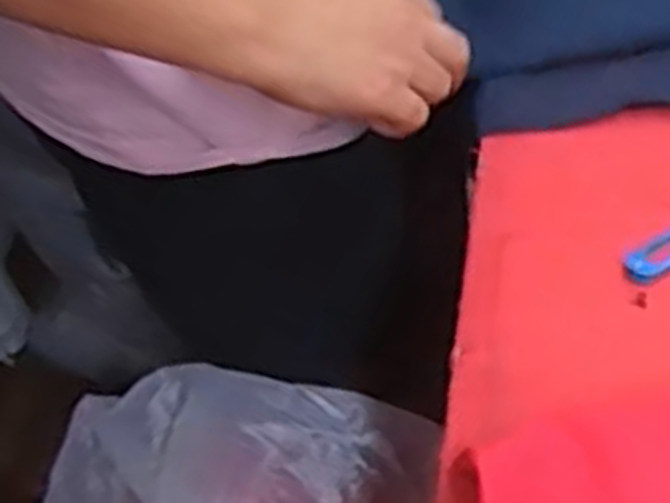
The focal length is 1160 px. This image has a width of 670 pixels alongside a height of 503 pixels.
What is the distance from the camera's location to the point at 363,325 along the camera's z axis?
0.91 meters

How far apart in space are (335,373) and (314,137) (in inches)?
9.42

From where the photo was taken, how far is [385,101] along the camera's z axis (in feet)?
2.01

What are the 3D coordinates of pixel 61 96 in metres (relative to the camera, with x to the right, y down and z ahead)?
(-0.164, -0.093, 0.729)

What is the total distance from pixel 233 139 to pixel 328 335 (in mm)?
220

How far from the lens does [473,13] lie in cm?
73.3

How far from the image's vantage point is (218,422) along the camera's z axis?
30.43 inches

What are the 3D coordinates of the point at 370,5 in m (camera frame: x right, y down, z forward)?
(0.019, -0.128, 0.609)

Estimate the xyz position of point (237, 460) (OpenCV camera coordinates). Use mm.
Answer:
(-60, 132, 736)

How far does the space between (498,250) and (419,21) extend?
0.13 m

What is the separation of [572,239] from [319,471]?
0.24 metres

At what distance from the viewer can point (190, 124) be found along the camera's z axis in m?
0.71

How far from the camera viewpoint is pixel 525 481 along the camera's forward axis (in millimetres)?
502

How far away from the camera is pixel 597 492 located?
500mm

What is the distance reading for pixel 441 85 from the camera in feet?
2.12

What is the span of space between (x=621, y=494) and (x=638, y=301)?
11.8 cm

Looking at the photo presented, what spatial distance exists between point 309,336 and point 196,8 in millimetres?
361

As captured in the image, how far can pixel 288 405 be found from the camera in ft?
2.50
